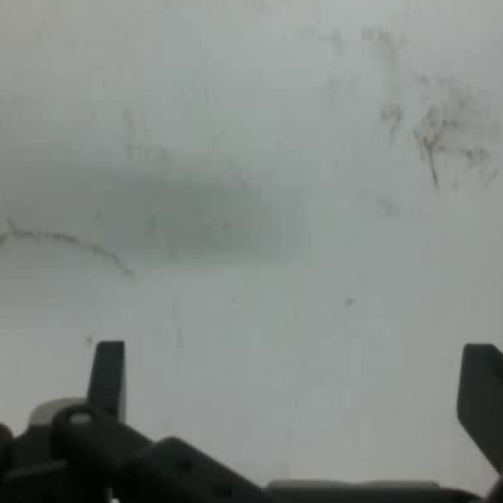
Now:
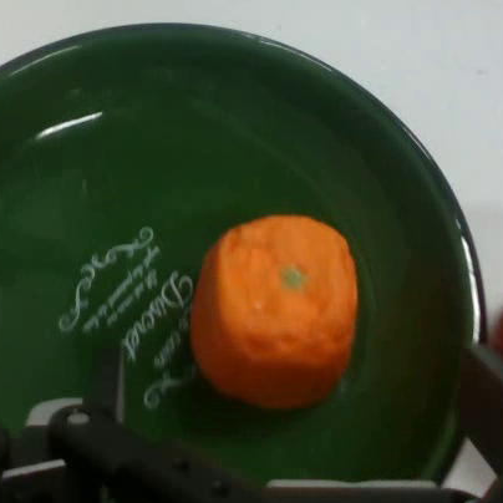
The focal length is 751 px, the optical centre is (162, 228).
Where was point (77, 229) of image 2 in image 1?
out of view
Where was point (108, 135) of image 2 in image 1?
out of view
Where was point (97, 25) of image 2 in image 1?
out of view
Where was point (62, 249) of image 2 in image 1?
out of view
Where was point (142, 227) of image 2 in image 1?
out of view
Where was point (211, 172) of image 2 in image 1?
out of view
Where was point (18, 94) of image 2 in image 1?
out of view
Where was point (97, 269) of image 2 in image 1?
out of view
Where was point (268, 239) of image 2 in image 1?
out of view
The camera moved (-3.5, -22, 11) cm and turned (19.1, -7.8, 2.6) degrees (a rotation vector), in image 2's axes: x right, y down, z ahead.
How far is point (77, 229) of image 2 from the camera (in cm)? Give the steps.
Match in image 1: out of view, so can't triangulate
Estimated depth ≈ 30.1 cm
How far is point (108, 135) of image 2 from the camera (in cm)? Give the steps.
Match in image 1: out of view, so can't triangulate
Estimated depth ≈ 31.3 cm
